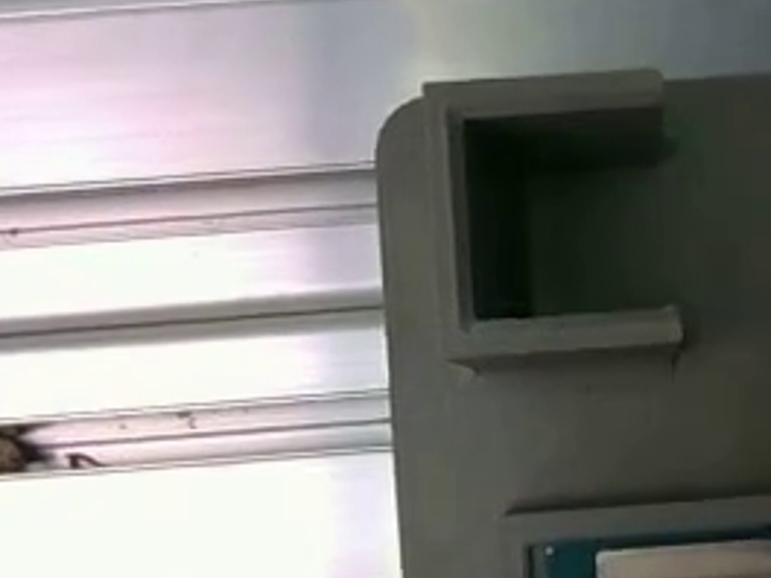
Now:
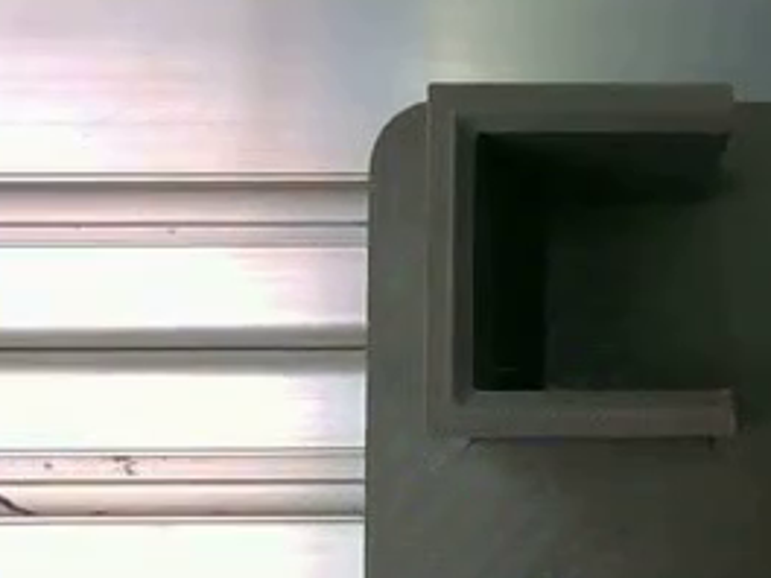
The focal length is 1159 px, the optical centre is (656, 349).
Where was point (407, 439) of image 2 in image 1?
[424, 371]
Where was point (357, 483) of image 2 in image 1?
[384, 421]
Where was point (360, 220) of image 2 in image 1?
[368, 201]
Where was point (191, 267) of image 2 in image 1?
[230, 249]
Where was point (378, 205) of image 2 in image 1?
[385, 186]
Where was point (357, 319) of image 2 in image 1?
[373, 283]
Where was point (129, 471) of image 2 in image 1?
[191, 425]
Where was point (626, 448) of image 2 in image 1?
[603, 371]
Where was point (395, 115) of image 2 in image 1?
[394, 111]
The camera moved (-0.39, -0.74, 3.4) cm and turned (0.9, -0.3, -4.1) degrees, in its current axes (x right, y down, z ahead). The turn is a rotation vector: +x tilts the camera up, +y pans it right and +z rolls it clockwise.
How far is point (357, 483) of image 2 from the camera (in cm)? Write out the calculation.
Match in image 1: (384, 421)
Lens distortion: small
Without the rotation = (384, 421) rotated by (-0.9, 0.3, 4.1) degrees = (385, 420)
Shift in y = 420 - 483 = -63 px
Pixels from centre = 420 - 349 = 71 px
Depth = (focal length * move down - pixels from centre * move ahead) / shift = (1159 * (-0.74) - 71 * 3.4) / (-63) = (-857.66 - 241.4) / (-63) = -1099.06 / (-63) = 17.4 cm
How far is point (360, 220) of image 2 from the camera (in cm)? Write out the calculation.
Match in image 1: (368, 201)
Lens distortion: small
Without the rotation = (368, 201) rotated by (-0.9, 0.3, 4.1) degrees = (386, 200)
Shift in x = 386 - 360 = 26 px
Pixels from centre = 386 - 656 = -270 px
Depth = (focal length * move right - pixels from centre * move ahead) / shift = (1159 * (-0.39) - (-270) * 3.4) / 26 = (-452.01 - (-918)) / 26 = 465.99 / 26 = 17.9 cm
